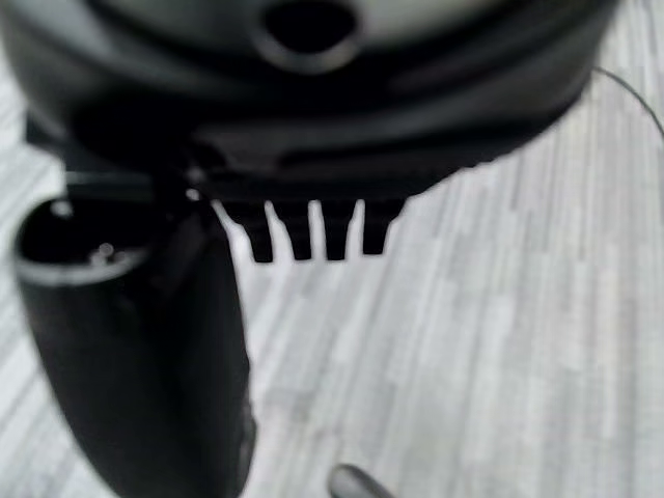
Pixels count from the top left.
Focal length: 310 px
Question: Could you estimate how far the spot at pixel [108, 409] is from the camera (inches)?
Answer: Roughly 2.9 in.

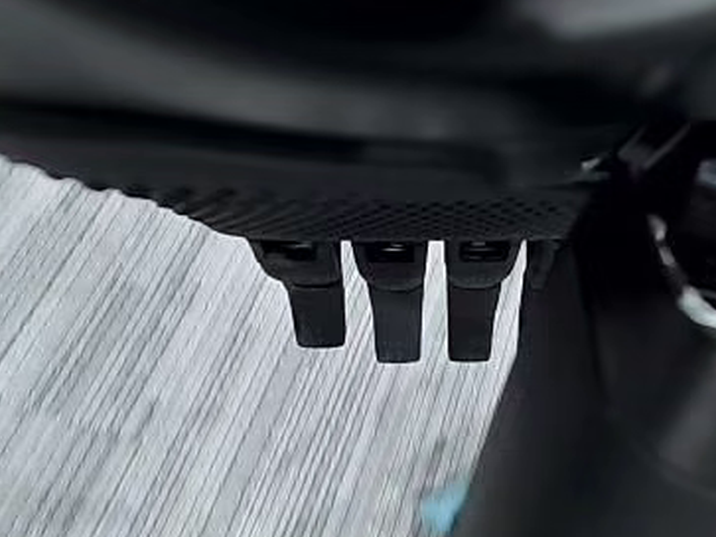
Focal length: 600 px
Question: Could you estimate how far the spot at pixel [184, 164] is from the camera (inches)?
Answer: Roughly 2.8 in.

